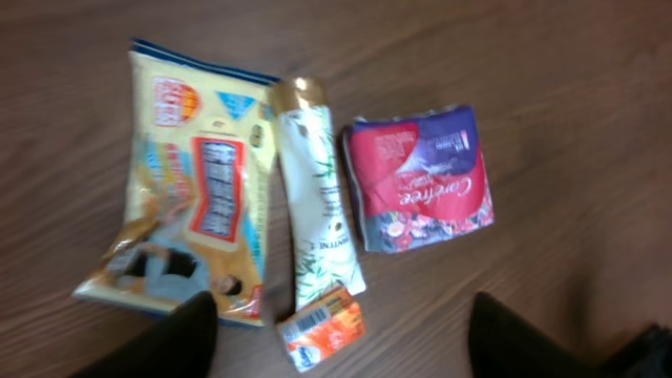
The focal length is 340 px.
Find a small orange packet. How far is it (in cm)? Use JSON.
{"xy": [326, 326], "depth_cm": 30.0}
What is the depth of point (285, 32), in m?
0.328
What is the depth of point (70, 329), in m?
0.275
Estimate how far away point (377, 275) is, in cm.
35.7
